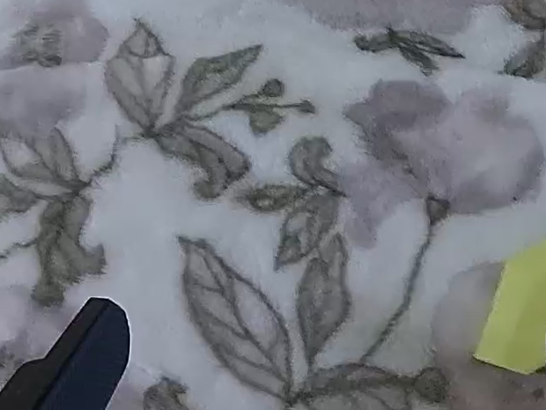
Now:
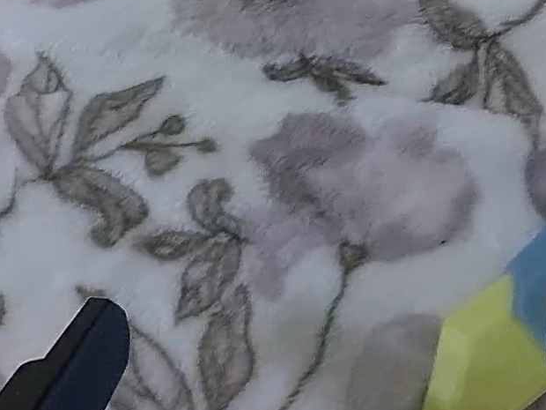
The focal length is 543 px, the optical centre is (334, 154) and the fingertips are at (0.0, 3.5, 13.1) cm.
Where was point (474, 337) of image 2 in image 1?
[534, 283]
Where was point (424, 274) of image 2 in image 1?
[498, 226]
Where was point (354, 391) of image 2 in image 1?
[437, 331]
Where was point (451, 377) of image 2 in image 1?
[515, 322]
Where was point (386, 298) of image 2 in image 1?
[466, 247]
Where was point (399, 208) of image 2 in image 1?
[477, 168]
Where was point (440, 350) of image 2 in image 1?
[503, 297]
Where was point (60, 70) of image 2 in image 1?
[158, 35]
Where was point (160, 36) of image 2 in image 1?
[257, 7]
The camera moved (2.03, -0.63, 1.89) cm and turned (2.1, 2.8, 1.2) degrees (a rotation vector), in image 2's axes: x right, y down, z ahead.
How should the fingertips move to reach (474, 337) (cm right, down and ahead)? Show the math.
Match in image 1: (534, 283)
Lens distortion: too large to triangulate
Estimated depth ≈ 13.9 cm
Right of the camera ≈ 3.8 cm
Down from the camera ≈ 5.0 cm
Offset = (right, down, depth) − fingertips = (3.8, 5.0, 13.9) − (0.0, 3.5, 13.1) = (3.8, 1.5, 0.8) cm
Is that point where the fingertips would close? maybe
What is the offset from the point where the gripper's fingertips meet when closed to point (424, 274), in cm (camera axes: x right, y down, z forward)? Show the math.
Match in image 1: (498, 226)
Lens distortion: too large to triangulate
Estimated depth ≈ 15.8 cm
Right of the camera = (x − centre x) × depth / focal length = (424 − 334) × 15.8 / 543 = 2.6 cm
Down from the camera = (y − centre y) × depth / focal length = (274 − 154) × 15.8 / 543 = 3.5 cm
Offset = (right, down, depth) − fingertips = (2.6, 3.5, 15.8) − (0.0, 3.5, 13.1) = (2.6, 0.0, 2.7) cm
Is that point where the fingertips would close? no
